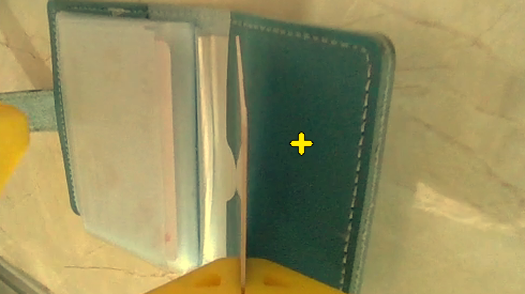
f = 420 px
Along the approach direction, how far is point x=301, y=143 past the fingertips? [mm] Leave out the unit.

34

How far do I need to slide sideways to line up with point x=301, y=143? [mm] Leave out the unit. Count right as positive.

16

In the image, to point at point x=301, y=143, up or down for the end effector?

up

